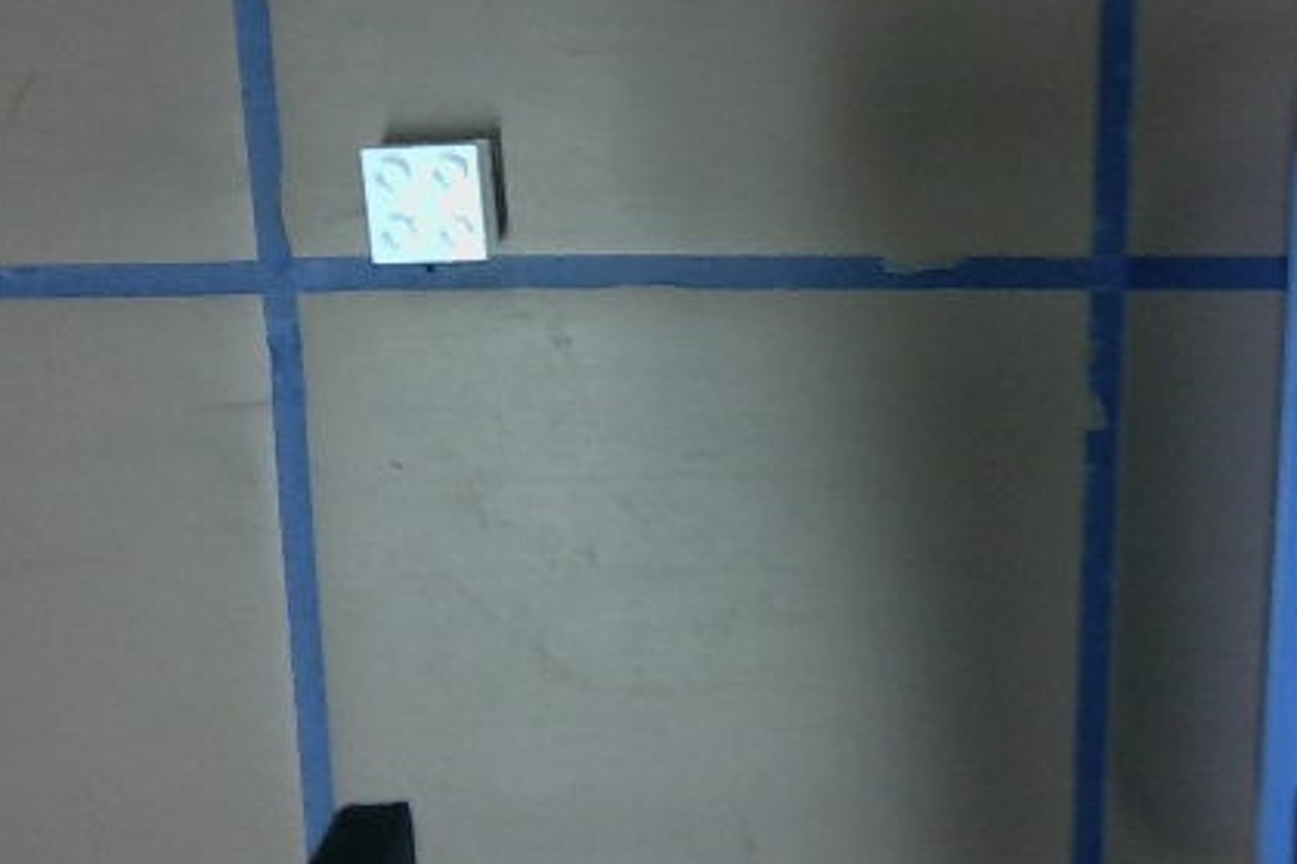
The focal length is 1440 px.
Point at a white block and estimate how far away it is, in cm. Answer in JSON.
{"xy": [431, 212], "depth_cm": 39.5}
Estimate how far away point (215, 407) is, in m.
0.43
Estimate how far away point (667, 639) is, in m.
0.44
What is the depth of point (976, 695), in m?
0.44
